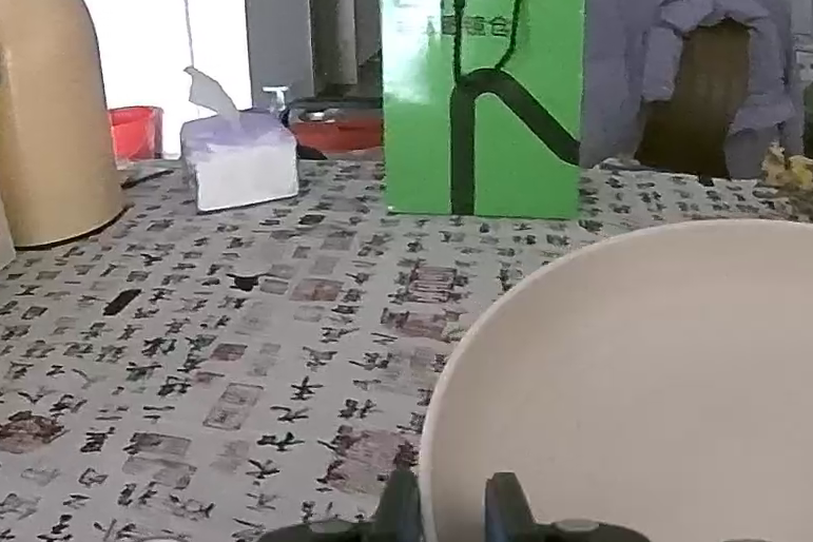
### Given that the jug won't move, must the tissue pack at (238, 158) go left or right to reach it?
left

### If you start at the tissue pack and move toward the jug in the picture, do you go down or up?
up

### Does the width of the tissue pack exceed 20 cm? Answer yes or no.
no

